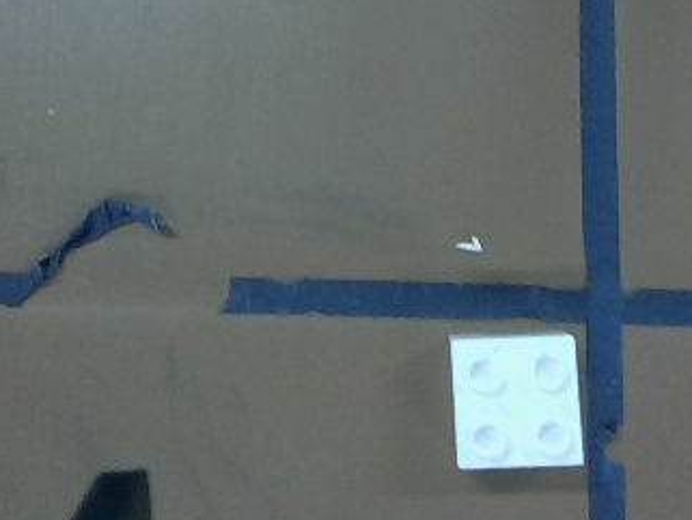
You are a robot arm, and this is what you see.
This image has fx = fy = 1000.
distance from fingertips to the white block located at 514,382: 94 mm
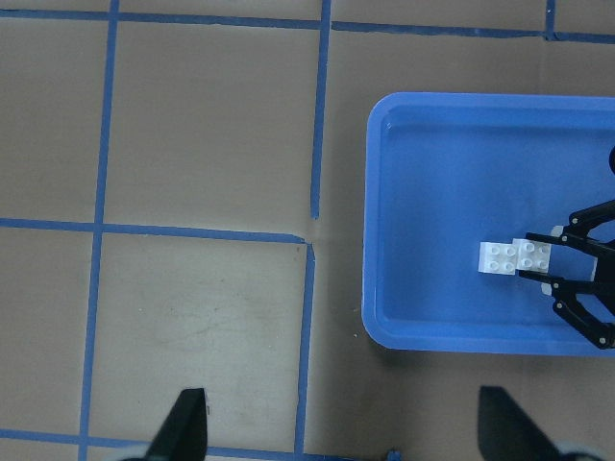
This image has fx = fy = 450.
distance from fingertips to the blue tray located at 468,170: 386 mm
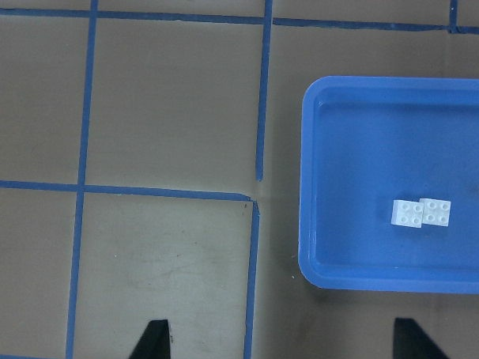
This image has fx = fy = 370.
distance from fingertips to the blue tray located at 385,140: 384 mm
